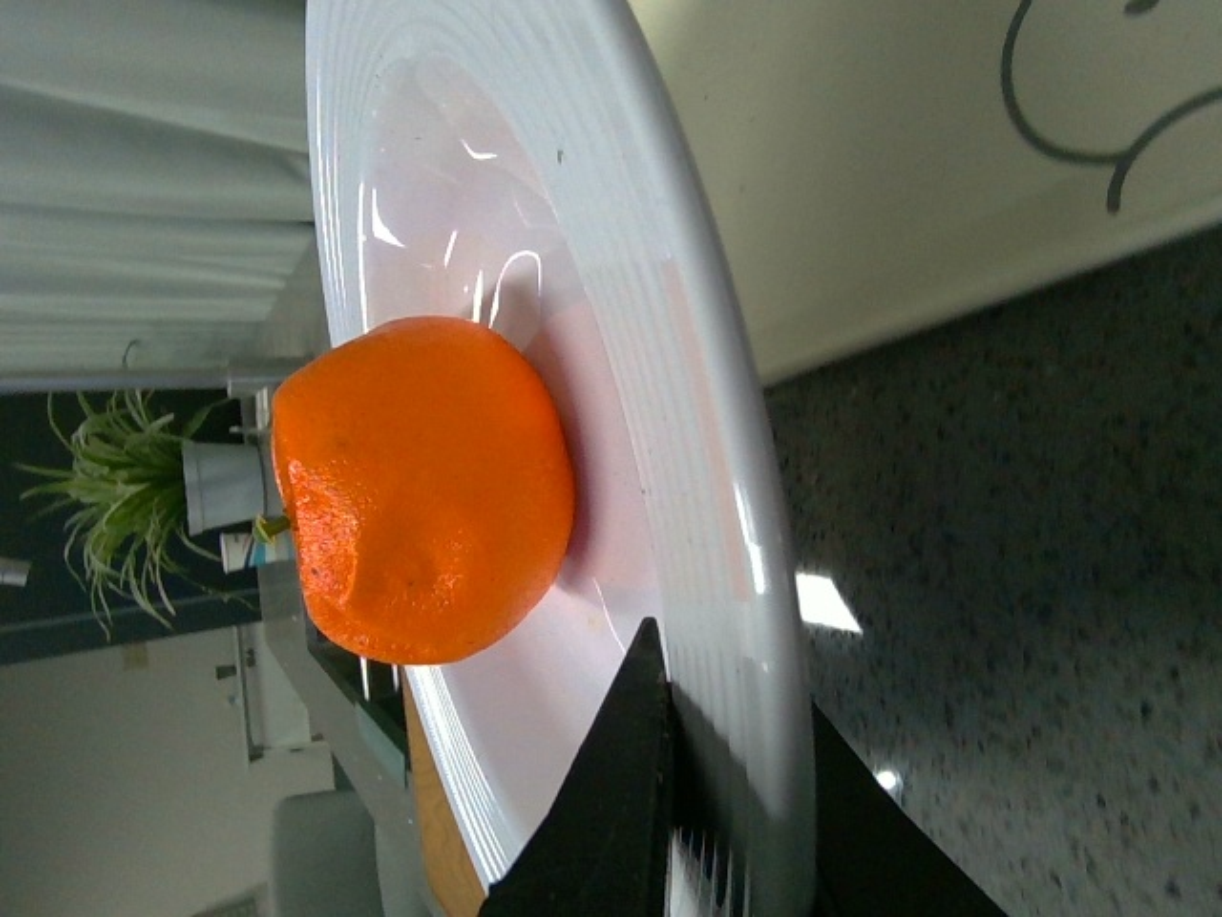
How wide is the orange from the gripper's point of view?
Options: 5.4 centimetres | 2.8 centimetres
5.4 centimetres
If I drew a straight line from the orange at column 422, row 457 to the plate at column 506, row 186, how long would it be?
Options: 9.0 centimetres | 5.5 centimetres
5.5 centimetres
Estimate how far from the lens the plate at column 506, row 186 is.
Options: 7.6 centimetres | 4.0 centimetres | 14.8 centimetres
14.8 centimetres
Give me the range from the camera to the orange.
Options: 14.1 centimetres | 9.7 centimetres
14.1 centimetres
